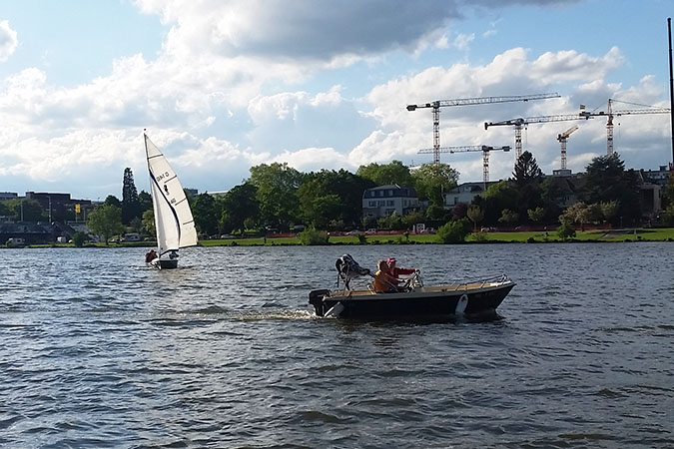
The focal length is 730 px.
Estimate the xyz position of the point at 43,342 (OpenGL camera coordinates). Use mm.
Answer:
(-10822, -4362, -26922)

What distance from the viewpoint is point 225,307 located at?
119ft

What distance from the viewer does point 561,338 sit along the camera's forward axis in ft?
81.9

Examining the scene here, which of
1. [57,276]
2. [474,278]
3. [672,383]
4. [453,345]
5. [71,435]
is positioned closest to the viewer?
[71,435]

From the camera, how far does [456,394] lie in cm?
1752

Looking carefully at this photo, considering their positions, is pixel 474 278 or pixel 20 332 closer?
pixel 20 332

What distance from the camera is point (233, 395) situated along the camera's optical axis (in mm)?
17906

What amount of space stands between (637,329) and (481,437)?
1473 cm

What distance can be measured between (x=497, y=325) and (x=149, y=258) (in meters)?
55.5

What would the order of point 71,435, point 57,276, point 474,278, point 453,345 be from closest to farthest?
point 71,435, point 453,345, point 474,278, point 57,276

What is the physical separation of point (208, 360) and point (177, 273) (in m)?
43.1

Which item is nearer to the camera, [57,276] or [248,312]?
[248,312]

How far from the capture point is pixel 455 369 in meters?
20.2

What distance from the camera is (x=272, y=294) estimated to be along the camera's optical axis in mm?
42781

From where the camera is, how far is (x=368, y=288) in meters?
30.8

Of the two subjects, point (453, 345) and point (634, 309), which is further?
point (634, 309)

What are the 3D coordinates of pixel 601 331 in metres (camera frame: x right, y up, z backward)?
(9.52, -3.86, -26.27)

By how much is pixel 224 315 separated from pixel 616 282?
2547cm

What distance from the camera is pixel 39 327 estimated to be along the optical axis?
31.2 meters

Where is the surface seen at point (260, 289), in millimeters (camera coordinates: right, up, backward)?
(-4879, -4150, -46344)

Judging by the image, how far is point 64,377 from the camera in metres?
20.5

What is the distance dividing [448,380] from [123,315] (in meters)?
20.5

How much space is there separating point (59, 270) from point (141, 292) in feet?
118
